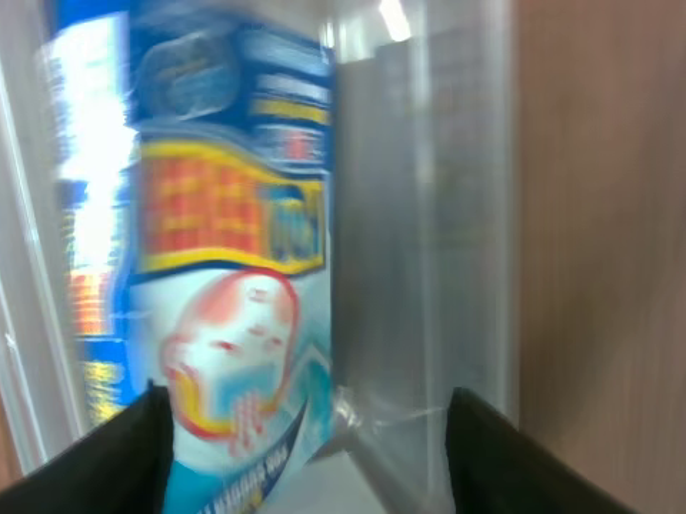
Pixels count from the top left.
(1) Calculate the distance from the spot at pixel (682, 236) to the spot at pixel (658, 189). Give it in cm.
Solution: Approx. 4.4 centimetres
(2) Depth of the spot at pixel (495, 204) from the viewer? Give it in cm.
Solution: Approx. 25.9 centimetres
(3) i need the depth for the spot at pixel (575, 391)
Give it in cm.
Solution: Approx. 31.4 centimetres
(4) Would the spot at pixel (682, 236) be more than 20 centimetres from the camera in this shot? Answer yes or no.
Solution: Yes
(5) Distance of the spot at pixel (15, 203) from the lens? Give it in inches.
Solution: Approx. 6.6 inches
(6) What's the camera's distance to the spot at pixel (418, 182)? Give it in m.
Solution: Approx. 0.237 metres
